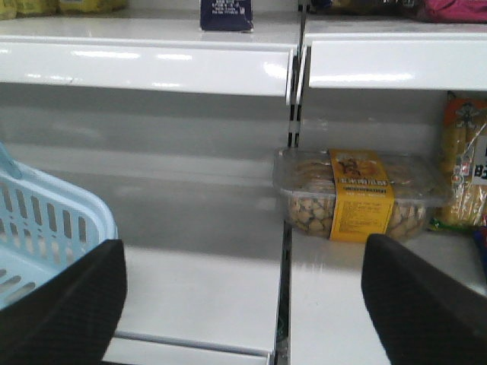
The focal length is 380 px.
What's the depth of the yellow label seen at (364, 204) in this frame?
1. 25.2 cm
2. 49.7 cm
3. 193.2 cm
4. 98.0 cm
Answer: 2.
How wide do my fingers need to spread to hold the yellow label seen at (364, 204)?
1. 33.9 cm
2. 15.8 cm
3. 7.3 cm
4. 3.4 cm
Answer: 3.
